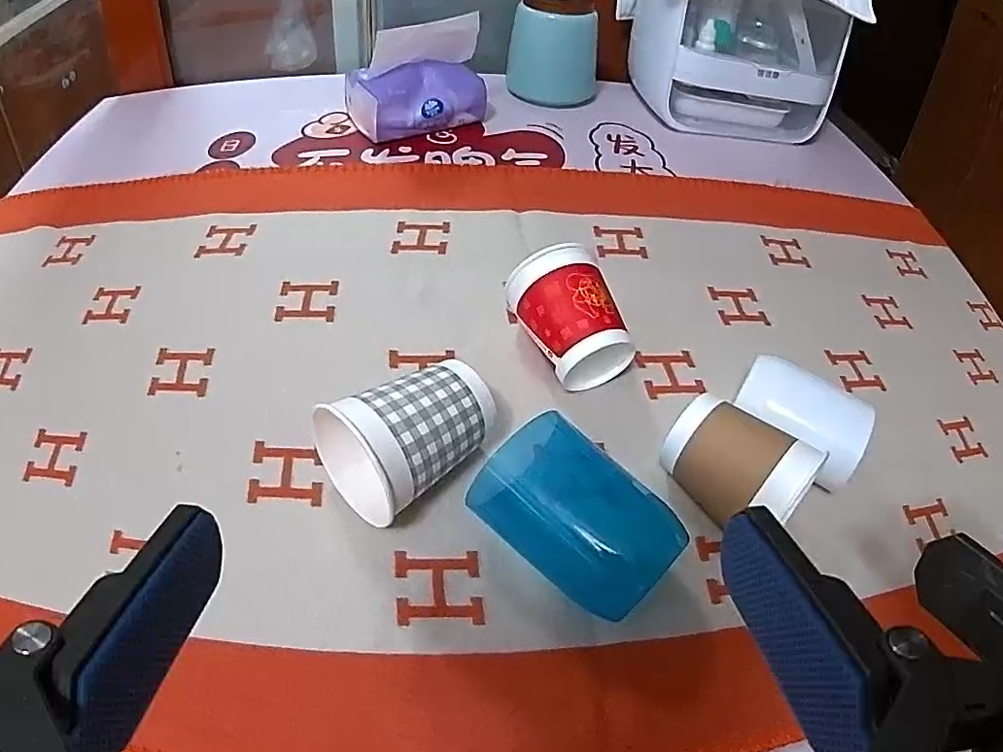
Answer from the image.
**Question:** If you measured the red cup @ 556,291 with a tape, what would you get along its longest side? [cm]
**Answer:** 9.5cm.

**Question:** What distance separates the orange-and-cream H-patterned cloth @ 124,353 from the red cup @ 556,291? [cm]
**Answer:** 31.5cm.

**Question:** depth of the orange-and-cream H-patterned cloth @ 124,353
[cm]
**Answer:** 39.7cm.

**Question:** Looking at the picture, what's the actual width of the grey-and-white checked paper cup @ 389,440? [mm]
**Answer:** 59mm.

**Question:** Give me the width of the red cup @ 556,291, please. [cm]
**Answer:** 5.8cm.

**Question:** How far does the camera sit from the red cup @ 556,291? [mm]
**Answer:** 372mm.

